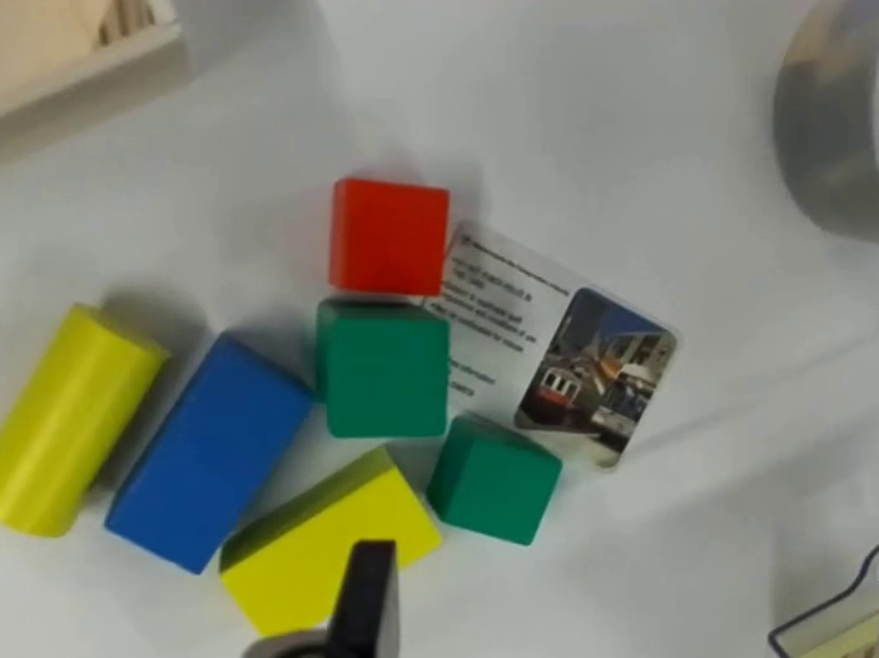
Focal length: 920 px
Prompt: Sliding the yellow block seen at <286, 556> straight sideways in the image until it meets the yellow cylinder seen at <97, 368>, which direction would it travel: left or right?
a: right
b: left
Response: b

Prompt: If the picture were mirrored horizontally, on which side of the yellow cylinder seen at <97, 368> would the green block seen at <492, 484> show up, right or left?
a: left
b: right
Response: a

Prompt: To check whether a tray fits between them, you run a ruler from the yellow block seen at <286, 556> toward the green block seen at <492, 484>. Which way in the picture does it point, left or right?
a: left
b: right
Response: b

